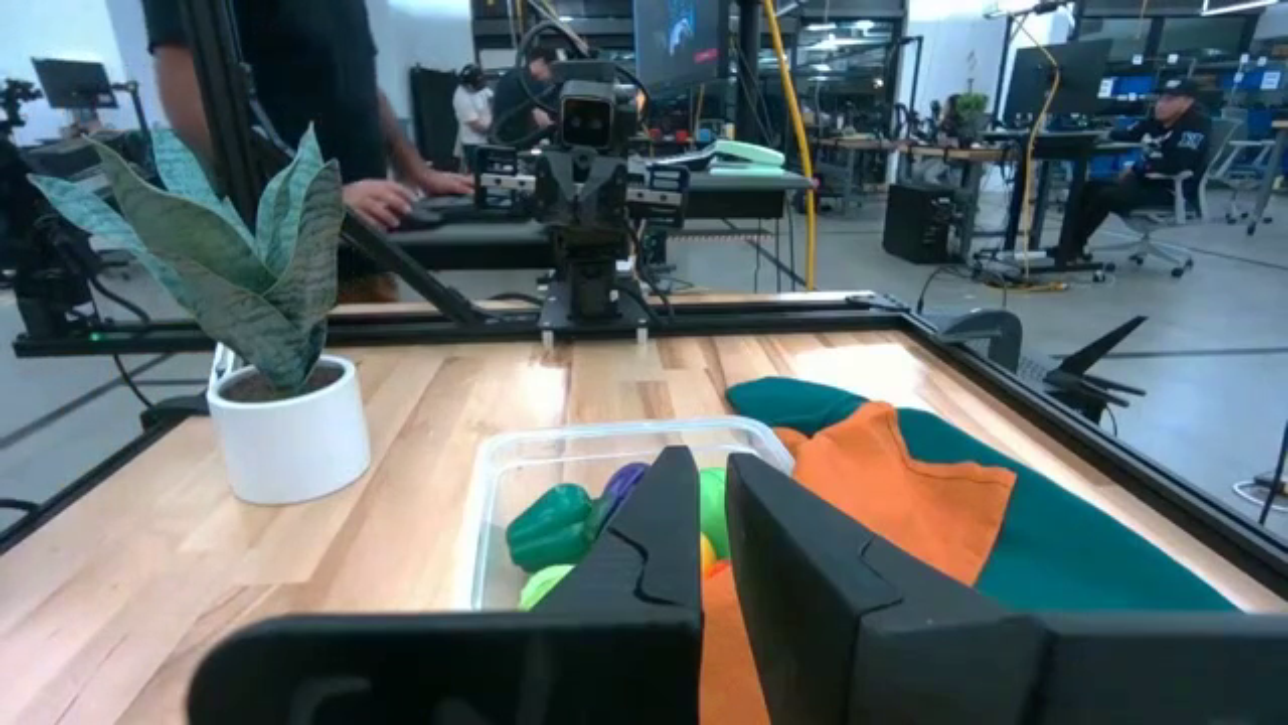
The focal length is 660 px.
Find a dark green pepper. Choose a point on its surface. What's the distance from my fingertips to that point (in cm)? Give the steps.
Where the fingertips would meet: at (700, 480), depth ≈ 10.9 cm
Dark green pepper: at (548, 540), depth ≈ 34.6 cm
Ahead = object depth - fingertip depth = 34.6 - 10.9 = 23.7 cm
Right of the fingertips ≈ -5.8 cm
Down from the fingertips ≈ 7.3 cm
Total distance = sqrt(ahead^2 + right^2 + down^2) = sqrt(23.7^2 + (-5.8)^2 + 7.3^2) = 25.5 cm
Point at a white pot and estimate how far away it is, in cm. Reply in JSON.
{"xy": [296, 446], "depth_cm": 43.3}
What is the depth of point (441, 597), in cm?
35.6
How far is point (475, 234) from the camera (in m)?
1.06
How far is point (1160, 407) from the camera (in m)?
2.71
